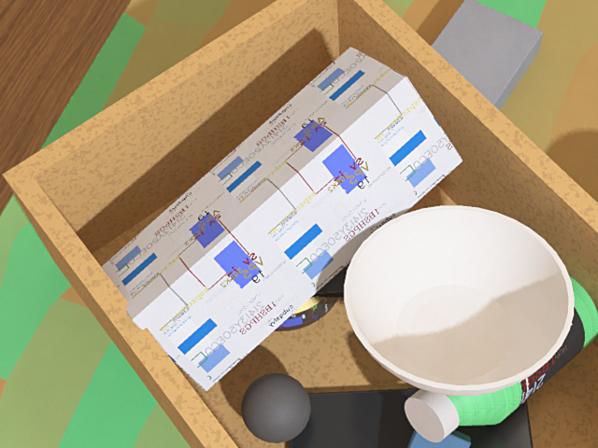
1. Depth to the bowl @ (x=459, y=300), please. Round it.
Looking through the camera, the bowl @ (x=459, y=300) is about 63 centimetres away.
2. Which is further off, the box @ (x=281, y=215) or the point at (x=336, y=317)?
Of the pair the box @ (x=281, y=215) and the point at (x=336, y=317), the one farther out is the point at (x=336, y=317).
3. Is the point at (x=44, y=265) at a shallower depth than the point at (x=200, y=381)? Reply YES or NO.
NO.
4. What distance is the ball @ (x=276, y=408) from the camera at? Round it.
The distance from the camera to the ball @ (x=276, y=408) is 64 centimetres.
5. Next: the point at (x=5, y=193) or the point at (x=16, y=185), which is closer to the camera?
Of the point at (x=5, y=193) and the point at (x=16, y=185), the shallower in depth is the point at (x=16, y=185).
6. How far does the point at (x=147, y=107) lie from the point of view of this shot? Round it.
The z-distance from the camera to the point at (x=147, y=107) is 67 centimetres.
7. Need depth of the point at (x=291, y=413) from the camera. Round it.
Relative to the camera, the point at (x=291, y=413) sits at a depth of 64 centimetres.
